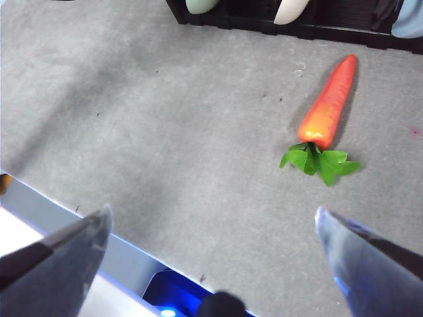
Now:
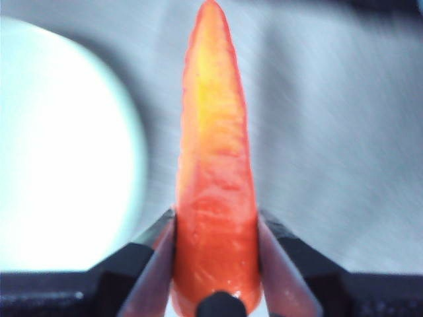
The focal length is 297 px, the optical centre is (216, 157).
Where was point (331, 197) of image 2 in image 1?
[348, 128]
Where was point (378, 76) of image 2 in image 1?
[374, 69]
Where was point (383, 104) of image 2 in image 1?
[377, 82]
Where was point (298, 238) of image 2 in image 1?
on the gripper
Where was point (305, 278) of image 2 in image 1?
on the gripper
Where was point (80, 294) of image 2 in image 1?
on the gripper
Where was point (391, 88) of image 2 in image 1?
[382, 75]
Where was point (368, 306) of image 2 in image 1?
on the gripper
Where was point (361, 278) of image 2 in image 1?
on the gripper
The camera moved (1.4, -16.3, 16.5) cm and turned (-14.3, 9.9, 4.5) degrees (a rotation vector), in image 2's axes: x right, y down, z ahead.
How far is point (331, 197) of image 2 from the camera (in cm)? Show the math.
In image 1: (348, 128)
Lens distortion: small
Corrected for the turn = (348, 128) rotated by (14.3, -9.9, -4.5) degrees = (291, 45)
Parallax in y = 45 - 197 = -152 px
Pixels from centre = 45 - 157 = -112 px
Depth = (focal length * move down - pixels from centre * move ahead) / parallax = (297 * (-16.3) - (-112) * 16.5) / (-152) = (-4841.1 - (-1848)) / (-152) = -2993.1 / (-152) = 19.7 cm
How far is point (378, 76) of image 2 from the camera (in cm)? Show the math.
In image 1: (374, 69)
Lens distortion: small
Corrected for the turn = (374, 69) rotated by (14.3, -9.9, -4.5) degrees = (316, -21)
Parallax in y = -21 - 76 = -97 px
Pixels from centre = -21 - 157 = -178 px
Depth = (focal length * move down - pixels from centre * move ahead) / parallax = (297 * (-16.3) - (-178) * 16.5) / (-97) = (-4841.1 - (-2937)) / (-97) = -1904.1 / (-97) = 19.6 cm
